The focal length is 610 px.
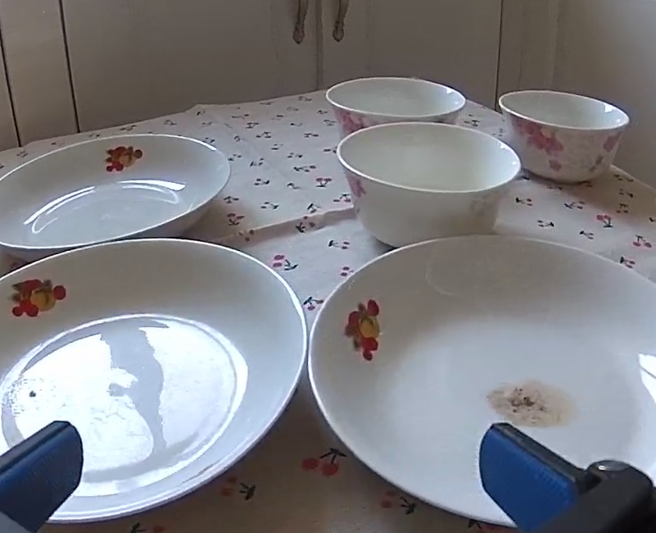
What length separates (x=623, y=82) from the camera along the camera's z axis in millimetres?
851

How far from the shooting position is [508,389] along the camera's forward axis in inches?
10.27

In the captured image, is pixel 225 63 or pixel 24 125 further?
pixel 225 63

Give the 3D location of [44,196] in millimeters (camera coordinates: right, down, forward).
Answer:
(-216, -55, 432)

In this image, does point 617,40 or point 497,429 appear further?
point 617,40

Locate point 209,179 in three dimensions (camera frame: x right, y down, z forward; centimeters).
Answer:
(-8.4, -6.2, 42.5)

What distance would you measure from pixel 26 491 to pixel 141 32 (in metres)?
0.794

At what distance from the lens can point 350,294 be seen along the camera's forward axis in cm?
28.1

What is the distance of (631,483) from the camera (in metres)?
0.093

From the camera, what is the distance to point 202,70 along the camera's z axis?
0.849 metres

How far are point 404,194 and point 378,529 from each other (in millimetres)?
180

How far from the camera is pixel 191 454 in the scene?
0.227 m

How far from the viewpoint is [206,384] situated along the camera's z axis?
10.48 inches

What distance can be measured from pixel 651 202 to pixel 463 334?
0.251 m

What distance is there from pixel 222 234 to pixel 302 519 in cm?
23.0

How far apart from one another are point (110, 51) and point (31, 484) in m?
0.785

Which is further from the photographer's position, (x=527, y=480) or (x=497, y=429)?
(x=497, y=429)

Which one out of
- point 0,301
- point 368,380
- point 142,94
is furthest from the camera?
point 142,94

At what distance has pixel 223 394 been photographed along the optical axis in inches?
10.28

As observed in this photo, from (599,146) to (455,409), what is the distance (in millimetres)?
272

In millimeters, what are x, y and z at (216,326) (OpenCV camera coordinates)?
(-56, 30, 304)

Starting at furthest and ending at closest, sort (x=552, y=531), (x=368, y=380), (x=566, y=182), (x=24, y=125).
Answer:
1. (x=24, y=125)
2. (x=566, y=182)
3. (x=368, y=380)
4. (x=552, y=531)

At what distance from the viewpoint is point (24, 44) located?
707 mm
